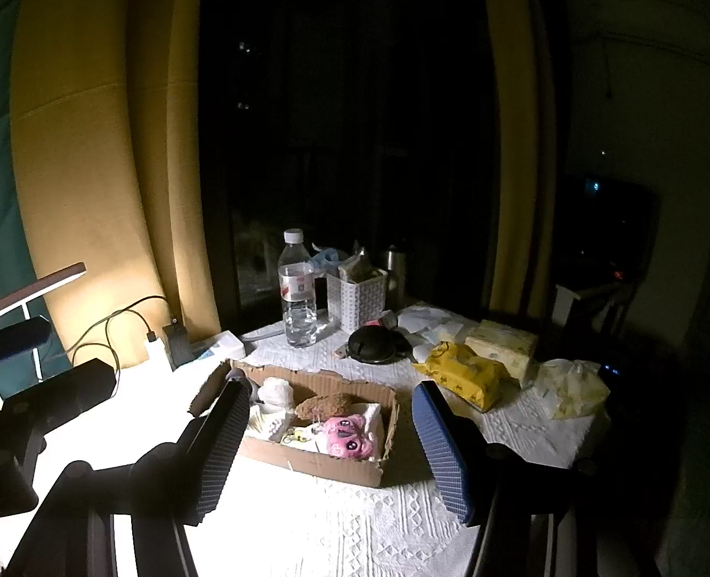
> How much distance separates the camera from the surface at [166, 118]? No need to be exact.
Roughly 14 inches from the viewpoint.
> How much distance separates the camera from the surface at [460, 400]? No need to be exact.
Roughly 20 inches from the viewpoint.
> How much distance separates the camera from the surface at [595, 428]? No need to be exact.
Roughly 16 inches from the viewpoint.
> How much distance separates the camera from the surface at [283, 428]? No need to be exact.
Roughly 15 inches from the viewpoint.
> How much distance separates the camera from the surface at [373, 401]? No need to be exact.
Roughly 17 inches from the viewpoint.
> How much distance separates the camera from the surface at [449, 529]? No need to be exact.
Roughly 11 inches from the viewpoint.
